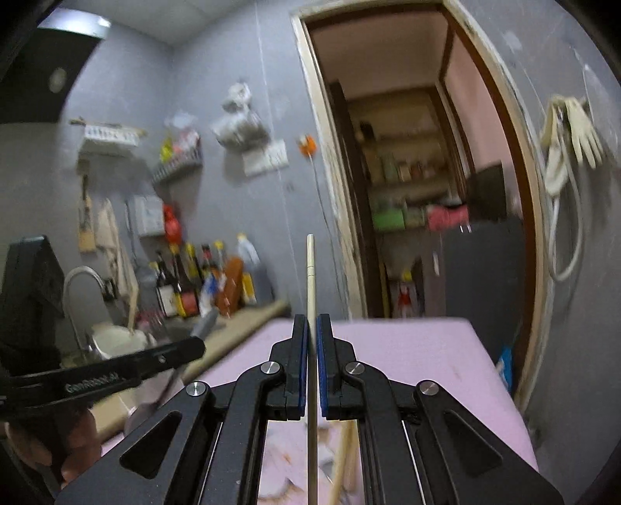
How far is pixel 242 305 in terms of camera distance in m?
0.787

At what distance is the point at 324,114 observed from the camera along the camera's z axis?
0.697 metres

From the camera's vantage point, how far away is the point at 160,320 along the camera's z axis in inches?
30.02

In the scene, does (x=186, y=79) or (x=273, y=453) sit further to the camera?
(x=186, y=79)

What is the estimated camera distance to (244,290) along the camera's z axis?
76.9 cm

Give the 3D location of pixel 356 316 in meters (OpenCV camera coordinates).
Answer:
(0.163, 0.192, 0.774)

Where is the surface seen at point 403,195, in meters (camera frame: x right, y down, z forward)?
(0.785, -0.523, 1.815)

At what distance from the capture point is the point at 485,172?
972 mm

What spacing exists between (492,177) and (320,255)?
1005 mm

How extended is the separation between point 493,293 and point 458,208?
801 millimetres

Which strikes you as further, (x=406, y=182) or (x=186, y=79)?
(x=406, y=182)

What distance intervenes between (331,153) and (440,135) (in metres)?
1.514

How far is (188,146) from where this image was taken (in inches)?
31.97

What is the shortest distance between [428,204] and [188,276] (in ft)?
5.755

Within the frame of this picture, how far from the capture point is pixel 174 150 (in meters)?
0.822

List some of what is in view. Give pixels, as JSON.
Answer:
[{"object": "pale chopstick", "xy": [311, 268]}]

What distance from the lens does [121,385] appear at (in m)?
0.089

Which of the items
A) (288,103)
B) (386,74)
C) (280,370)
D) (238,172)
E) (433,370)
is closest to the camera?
(280,370)
